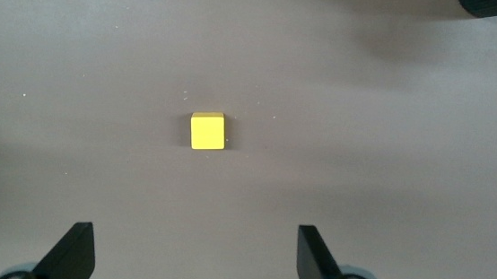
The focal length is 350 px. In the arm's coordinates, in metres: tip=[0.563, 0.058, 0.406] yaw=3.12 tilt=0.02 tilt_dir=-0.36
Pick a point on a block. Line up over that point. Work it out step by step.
Block: at (206, 124)
Where the gripper would land: (217, 120)
Offset right in the image ≈ -0.015 m
Offset up in the image ≈ -0.005 m
Image right, in the arm's axes = (cos(yaw), sin(yaw)) = (cos(3.12), sin(3.12)) = (-1.000, 0.022)
Image up, in the arm's axes = (-sin(yaw), cos(yaw)) = (-0.022, -1.000)
Move = offset right * image right + offset up * image up = -0.015 * (-1.000, 0.022) + (-0.005) * (-0.022, -1.000) = (0.015, 0.005) m
New position = tip + move = (0.563, 0.058) + (0.015, 0.005) = (0.578, 0.063) m
Distance to move = sqrt(0.015^2 + 0.005^2) = 0.016 m
Lined up already (within 0.02 m)? 0.016 < 0.02, so yes
